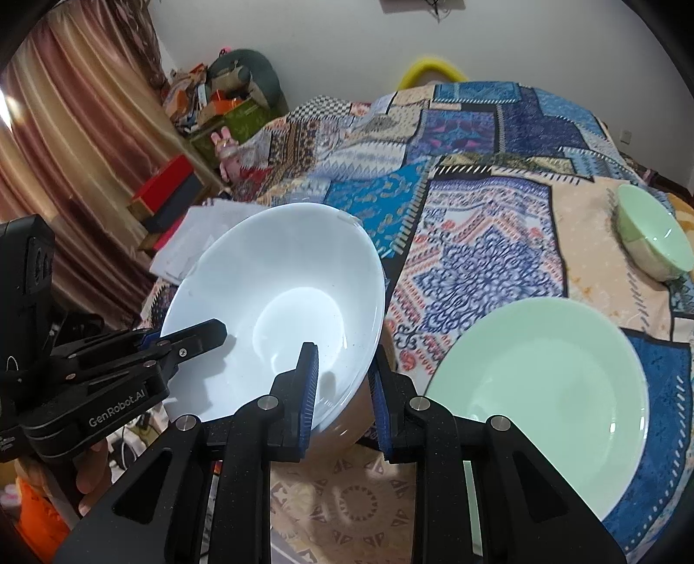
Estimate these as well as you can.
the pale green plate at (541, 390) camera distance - 14.0 cm
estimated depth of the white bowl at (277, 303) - 16.8 cm
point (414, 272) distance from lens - 25.0 cm
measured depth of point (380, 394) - 8.3 cm
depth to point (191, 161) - 129.0 cm
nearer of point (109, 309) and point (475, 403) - Point (475, 403)
